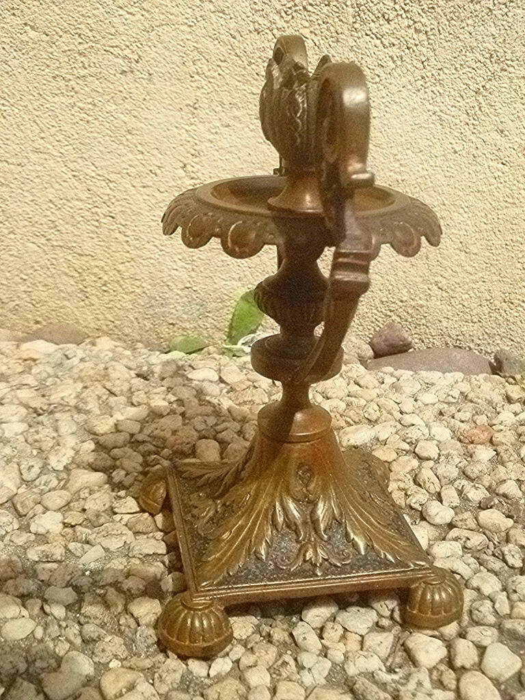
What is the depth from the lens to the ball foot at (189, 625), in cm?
33.7
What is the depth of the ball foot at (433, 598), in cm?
35.4
